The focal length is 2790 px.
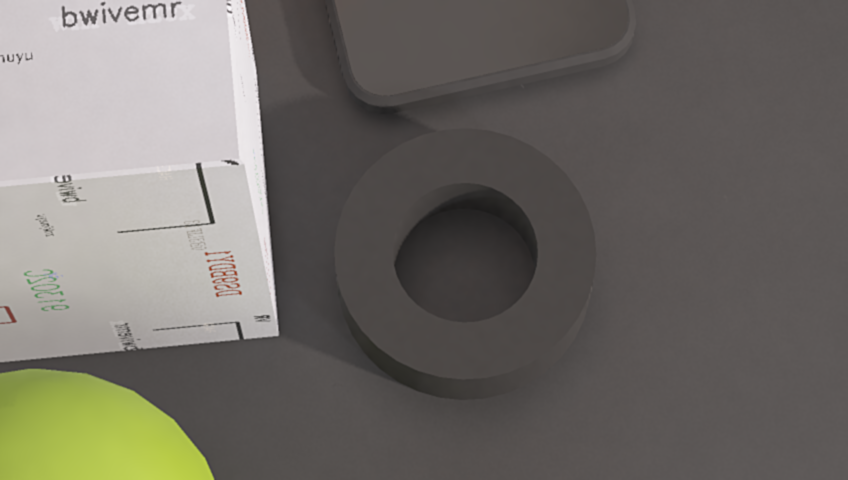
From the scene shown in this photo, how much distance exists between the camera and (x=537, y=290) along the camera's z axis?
0.611 m

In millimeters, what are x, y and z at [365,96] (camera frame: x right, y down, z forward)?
(-13, -33, 636)

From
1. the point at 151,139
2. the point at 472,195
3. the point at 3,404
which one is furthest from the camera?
the point at 472,195

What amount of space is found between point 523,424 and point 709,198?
0.068m

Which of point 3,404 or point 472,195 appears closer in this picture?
point 3,404

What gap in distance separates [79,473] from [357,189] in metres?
0.106

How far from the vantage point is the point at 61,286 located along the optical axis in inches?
22.57

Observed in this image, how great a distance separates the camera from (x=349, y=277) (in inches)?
24.08

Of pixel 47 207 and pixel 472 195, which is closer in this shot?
pixel 47 207

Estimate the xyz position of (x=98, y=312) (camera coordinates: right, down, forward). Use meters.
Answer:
(-0.069, 0.015, 0.595)

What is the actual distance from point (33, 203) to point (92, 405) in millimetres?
56

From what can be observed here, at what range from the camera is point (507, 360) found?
0.606 meters

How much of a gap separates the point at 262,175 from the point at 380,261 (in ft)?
0.108

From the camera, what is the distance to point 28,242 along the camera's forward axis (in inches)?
21.37

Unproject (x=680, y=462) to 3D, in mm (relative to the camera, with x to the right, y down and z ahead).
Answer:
(57, 49, 619)

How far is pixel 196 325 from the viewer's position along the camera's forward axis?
0.612m

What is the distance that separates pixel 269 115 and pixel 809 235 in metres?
0.126

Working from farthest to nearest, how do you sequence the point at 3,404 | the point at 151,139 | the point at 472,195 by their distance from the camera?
the point at 472,195, the point at 3,404, the point at 151,139

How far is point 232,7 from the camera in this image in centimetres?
52.5

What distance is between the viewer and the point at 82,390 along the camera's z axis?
56.2cm

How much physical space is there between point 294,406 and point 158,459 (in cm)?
7.1

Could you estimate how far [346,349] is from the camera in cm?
62.7

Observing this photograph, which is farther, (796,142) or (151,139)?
(796,142)
